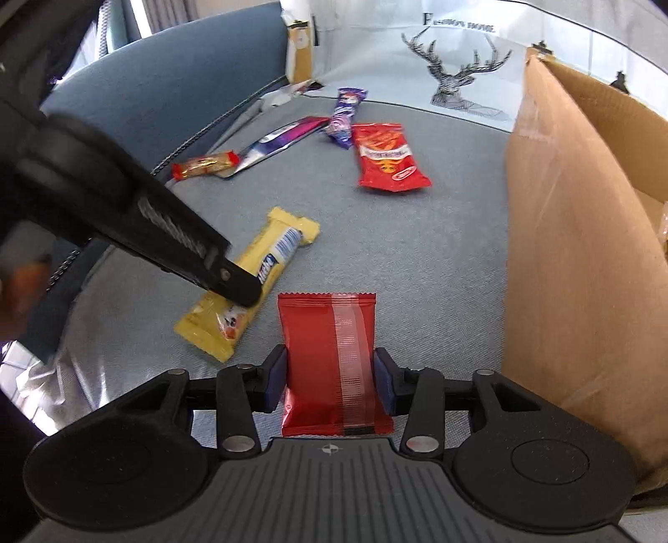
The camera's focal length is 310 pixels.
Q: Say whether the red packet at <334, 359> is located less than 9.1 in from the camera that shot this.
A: Yes.
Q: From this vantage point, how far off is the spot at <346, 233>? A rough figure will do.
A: Approx. 9 in.
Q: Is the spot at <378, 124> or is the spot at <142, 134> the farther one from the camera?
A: The spot at <378, 124>.
